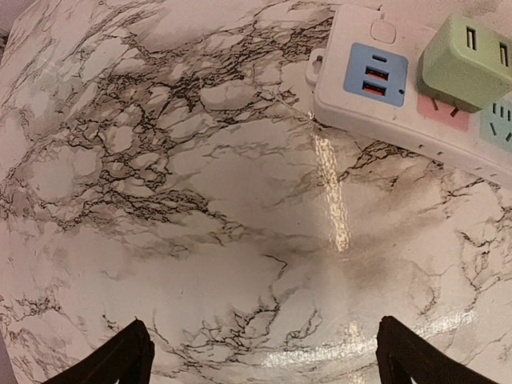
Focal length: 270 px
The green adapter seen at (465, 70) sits 0.132 m from the gripper's fingertips.
